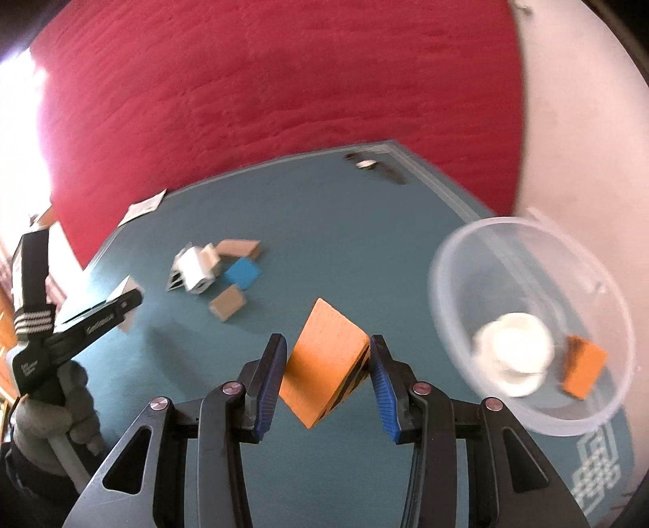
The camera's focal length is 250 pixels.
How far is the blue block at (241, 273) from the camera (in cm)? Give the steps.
Real size ≈ 3.0 cm
Edge pixels: (231, 264), (252, 283)
Size in the image = sqrt((252 - 231)^2 + (283 - 264)^2) = 28 px
Depth = focal length * real size / size in the image = 250 * 3.0 / 28 = 26.8 cm
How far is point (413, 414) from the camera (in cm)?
6.7
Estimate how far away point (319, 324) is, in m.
0.107
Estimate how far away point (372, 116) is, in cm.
52.4
